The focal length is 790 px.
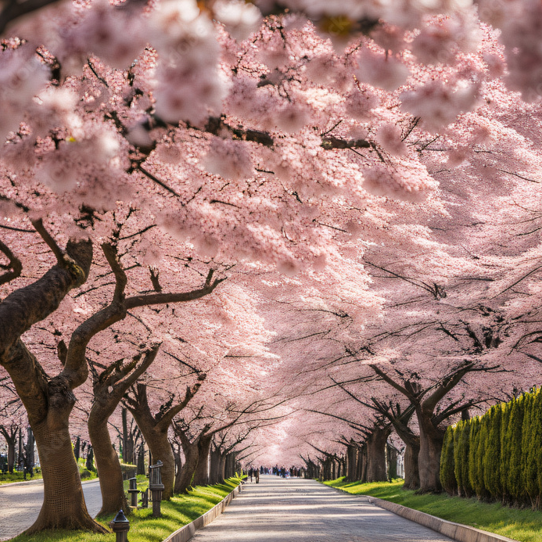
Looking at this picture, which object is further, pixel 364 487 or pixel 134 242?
pixel 364 487

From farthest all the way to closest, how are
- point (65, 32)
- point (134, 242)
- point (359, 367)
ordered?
point (359, 367)
point (134, 242)
point (65, 32)

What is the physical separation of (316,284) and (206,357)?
7.06 meters

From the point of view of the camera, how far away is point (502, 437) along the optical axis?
2224 centimetres

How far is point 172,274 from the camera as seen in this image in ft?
62.0

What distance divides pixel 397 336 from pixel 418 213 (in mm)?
14037

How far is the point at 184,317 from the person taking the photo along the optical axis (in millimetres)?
21684

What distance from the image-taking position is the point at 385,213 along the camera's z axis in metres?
13.2

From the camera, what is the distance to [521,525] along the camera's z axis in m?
16.6

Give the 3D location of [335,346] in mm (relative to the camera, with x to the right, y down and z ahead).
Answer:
(2667, 3130, 32651)

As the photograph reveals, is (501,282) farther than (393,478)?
No

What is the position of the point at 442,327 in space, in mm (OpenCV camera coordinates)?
(6017, 1988, 27723)

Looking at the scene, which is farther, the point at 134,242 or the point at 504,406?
the point at 504,406

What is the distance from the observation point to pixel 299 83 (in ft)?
27.6

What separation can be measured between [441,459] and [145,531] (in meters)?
17.2

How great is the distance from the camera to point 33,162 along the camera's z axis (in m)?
7.53

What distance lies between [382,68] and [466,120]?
6.15 m

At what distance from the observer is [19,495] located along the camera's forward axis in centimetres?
3809

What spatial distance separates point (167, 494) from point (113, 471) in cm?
1049

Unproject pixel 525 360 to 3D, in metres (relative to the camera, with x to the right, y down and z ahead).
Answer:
(9.04, 3.20, 27.99)

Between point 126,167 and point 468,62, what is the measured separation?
367cm

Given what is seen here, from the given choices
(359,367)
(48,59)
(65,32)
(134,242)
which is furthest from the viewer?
(359,367)

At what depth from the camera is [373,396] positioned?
40.3m
